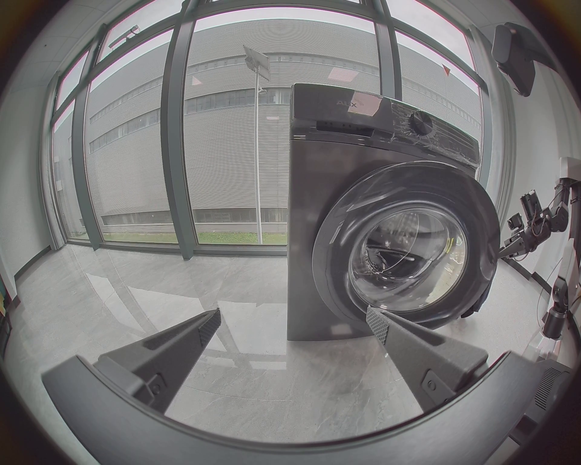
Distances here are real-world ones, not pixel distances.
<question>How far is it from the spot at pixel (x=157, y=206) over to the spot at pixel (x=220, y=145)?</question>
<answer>The distance is about 72.4 centimeters.</answer>
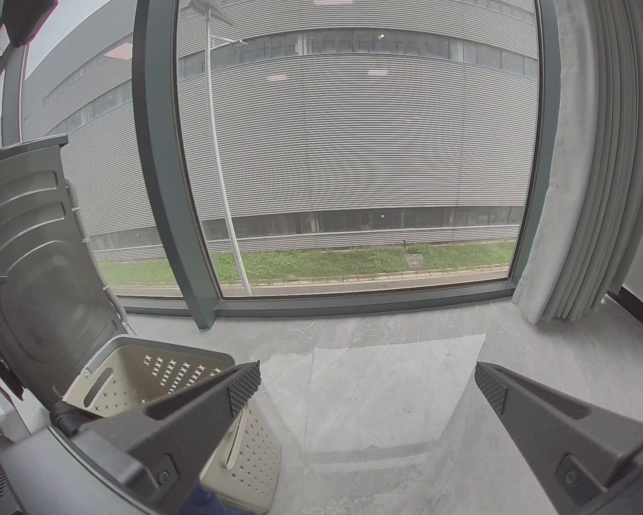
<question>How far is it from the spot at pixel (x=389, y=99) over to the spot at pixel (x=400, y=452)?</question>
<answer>The distance is about 104.7 centimeters.</answer>
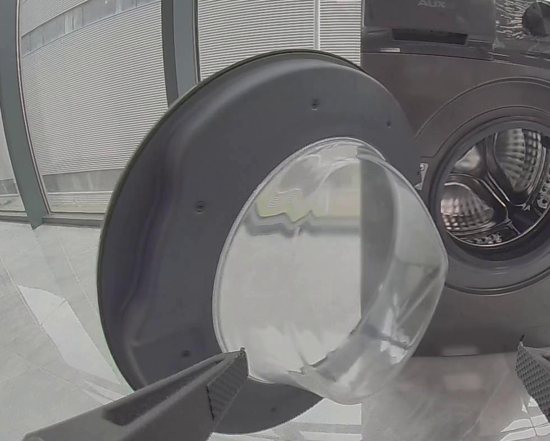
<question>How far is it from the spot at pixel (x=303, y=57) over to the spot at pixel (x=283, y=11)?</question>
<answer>The distance is about 105.8 centimeters.</answer>
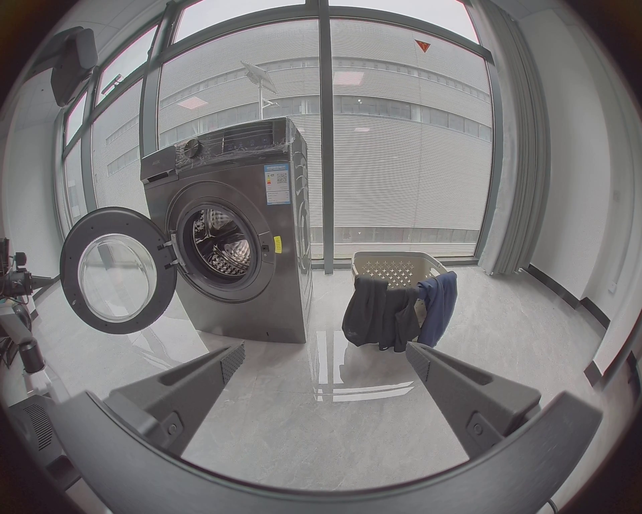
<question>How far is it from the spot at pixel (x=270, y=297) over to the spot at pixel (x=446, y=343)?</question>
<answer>The distance is about 81.5 centimeters.</answer>
